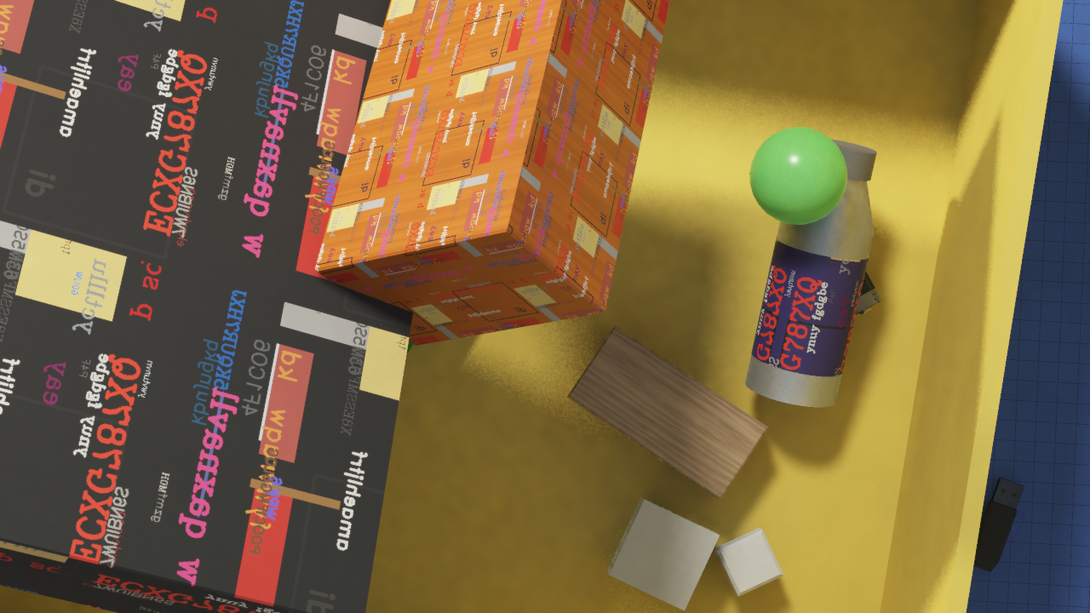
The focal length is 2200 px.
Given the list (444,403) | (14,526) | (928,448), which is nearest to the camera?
(14,526)

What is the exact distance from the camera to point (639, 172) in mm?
1066

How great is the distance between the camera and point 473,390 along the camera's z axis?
41.73 inches

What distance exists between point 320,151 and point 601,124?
116 millimetres

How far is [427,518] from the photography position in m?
1.06

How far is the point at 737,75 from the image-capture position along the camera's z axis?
106.8cm

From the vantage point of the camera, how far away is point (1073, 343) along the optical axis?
1.06 metres

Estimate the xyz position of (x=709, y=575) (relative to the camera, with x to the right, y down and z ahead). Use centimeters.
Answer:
(7.9, 12.9, 105.4)

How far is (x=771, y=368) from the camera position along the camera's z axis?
101.8 cm

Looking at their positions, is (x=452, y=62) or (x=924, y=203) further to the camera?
(x=924, y=203)

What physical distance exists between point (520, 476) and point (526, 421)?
26mm

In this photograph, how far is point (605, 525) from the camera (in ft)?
3.46

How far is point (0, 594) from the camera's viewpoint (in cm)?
105.5

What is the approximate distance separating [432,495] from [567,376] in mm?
86

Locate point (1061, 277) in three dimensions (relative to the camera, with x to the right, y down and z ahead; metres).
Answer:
(0.250, -0.014, 1.066)

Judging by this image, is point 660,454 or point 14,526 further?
point 660,454

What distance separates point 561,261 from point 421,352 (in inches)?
9.70
